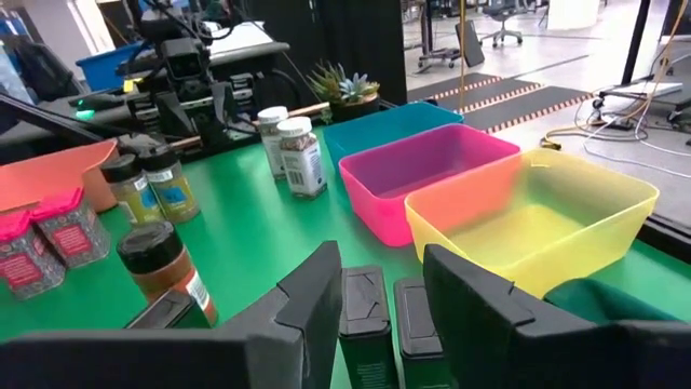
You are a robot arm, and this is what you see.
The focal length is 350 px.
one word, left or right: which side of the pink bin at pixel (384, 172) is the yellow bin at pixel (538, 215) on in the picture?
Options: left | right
right

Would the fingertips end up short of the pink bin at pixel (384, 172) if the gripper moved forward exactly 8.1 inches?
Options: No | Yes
Yes

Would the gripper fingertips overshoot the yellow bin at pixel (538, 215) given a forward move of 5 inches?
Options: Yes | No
No

